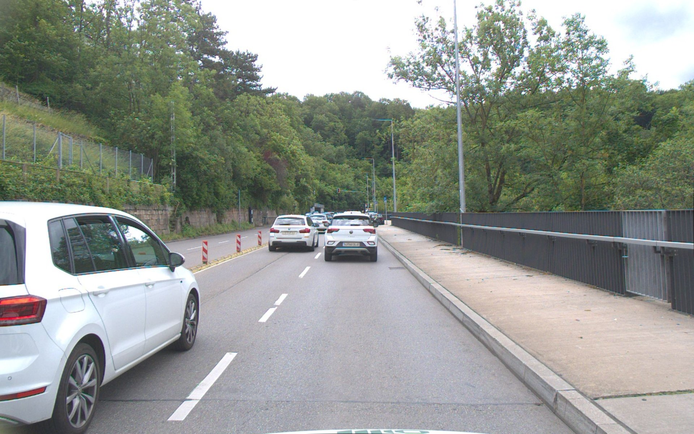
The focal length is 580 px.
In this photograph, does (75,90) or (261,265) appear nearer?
(261,265)

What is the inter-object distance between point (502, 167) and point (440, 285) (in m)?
16.1

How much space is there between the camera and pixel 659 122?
66.4 ft

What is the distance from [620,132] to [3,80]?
38731 mm

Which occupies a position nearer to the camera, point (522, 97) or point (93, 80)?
point (522, 97)

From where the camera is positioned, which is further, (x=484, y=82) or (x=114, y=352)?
(x=484, y=82)

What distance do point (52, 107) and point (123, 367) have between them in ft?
137

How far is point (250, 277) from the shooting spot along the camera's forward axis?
14678 millimetres

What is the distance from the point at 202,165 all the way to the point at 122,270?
3657 centimetres

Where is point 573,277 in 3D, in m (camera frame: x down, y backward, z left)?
(1.21, -11.49, -4.35)

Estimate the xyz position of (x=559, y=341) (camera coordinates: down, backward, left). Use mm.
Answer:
(1357, -6477, -2298)

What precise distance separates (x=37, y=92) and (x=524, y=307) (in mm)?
40322

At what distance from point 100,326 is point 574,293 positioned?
779 cm

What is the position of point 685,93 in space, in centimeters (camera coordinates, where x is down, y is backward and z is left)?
(-432, -2204, -1256)

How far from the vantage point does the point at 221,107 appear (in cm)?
5461

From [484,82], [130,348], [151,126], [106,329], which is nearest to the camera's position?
[106,329]

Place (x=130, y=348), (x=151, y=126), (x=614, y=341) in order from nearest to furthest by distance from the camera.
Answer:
(x=130, y=348) → (x=614, y=341) → (x=151, y=126)

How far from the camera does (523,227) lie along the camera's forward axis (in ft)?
48.8

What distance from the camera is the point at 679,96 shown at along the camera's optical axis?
72.3ft

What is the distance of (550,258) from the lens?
12885mm

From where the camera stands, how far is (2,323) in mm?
3118

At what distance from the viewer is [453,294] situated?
1071 cm

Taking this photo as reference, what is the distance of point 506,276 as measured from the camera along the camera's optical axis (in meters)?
12.7
